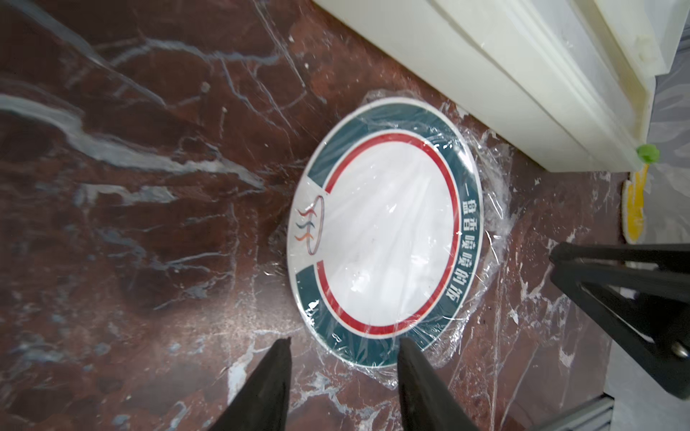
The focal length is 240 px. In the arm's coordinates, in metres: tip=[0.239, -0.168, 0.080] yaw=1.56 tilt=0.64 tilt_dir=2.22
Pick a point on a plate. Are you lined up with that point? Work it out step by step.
Plate: at (386, 213)
Where the gripper would land if lowered vertically: (296, 298)
Gap right in the picture ≈ 0.077 m
Gap up in the picture ≈ 0.042 m
Picture right, in the arm's axes = (cos(yaw), sin(yaw)) = (cos(1.56), sin(1.56)) = (0.011, 1.000)
Picture up, in the arm's axes = (-sin(yaw), cos(yaw)) = (-1.000, 0.011)
Move = gap right × picture right + gap up × picture up = 0.077 × (0.011, 1.000) + 0.042 × (-1.000, 0.011) = (-0.041, 0.077) m
New position = tip + move = (0.239, -0.168) + (-0.041, 0.077) = (0.198, -0.091) m
Distance to move = √((-0.041)² + 0.077²) = 0.087 m
Lined up (within 0.02 m)? 0.087 ≥ 0.02, so no
